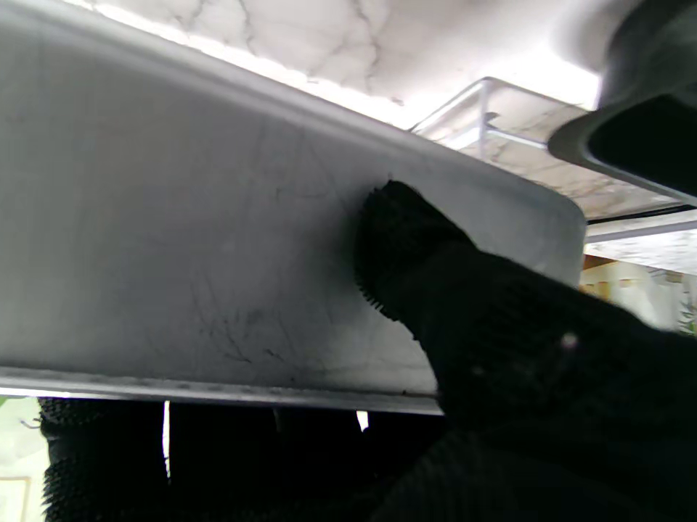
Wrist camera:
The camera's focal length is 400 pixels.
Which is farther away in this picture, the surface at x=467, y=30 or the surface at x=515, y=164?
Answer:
surface at x=515, y=164
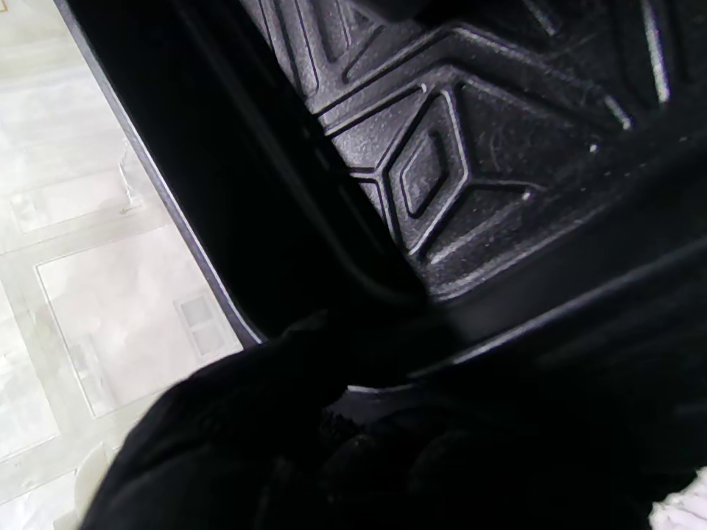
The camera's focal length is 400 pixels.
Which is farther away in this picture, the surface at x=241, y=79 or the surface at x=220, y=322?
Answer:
surface at x=220, y=322
